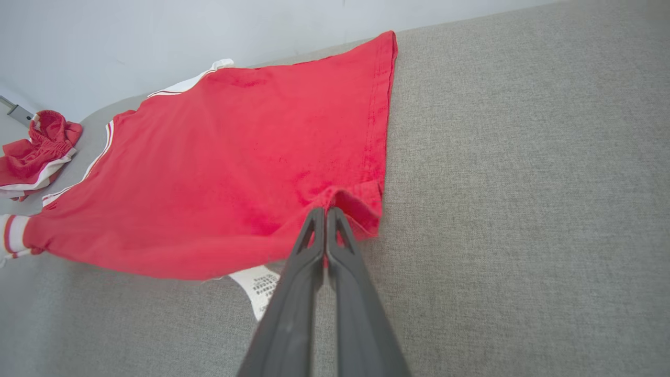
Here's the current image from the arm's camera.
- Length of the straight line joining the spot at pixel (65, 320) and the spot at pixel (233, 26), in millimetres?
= 500
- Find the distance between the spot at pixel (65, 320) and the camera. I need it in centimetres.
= 22.3
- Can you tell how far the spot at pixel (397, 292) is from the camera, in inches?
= 5.9
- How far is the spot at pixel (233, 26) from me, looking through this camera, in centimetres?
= 47.9
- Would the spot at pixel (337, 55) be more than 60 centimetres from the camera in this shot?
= no
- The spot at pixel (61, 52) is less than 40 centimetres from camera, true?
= no
